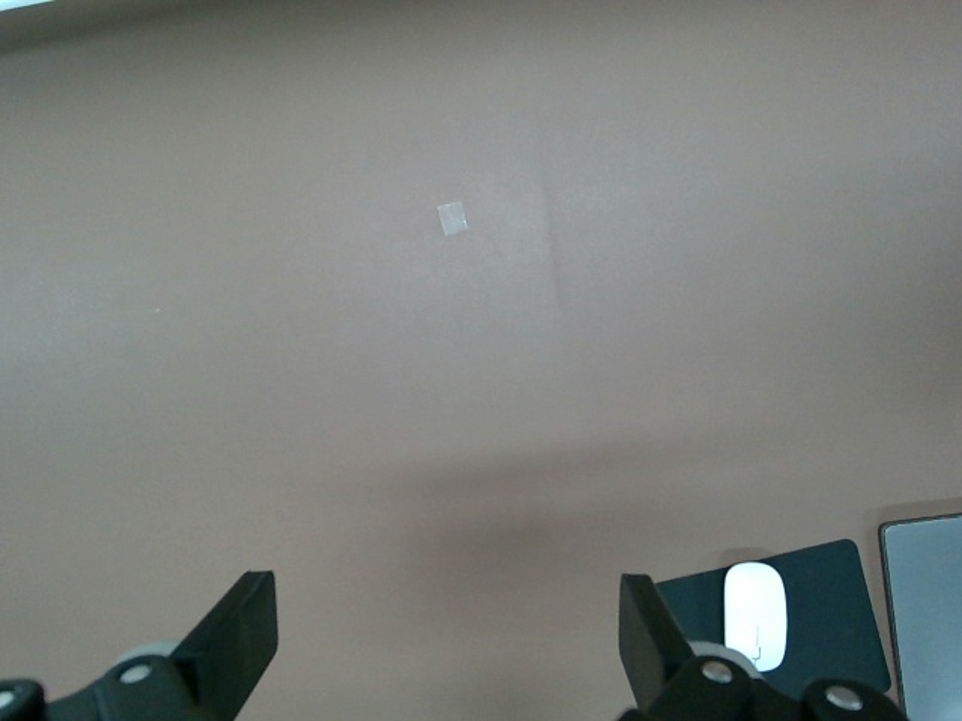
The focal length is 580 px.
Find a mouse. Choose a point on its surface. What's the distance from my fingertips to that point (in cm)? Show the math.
Where the fingertips would meet: pixel (449, 587), depth ≈ 16.4 cm
Mouse: pixel (756, 612), depth ≈ 56.0 cm
Forward = object depth - fingertip depth = 56.0 - 16.4 = 39.6 cm
Right of the fingertips ≈ 27.3 cm
Down from the fingertips ≈ 17.5 cm
Distance = √(forward² + right² + down²) = √(39.6² + 27.3² + 17.5²) = 51.2 cm
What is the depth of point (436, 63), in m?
0.563
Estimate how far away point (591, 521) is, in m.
0.587
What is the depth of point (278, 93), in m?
0.579
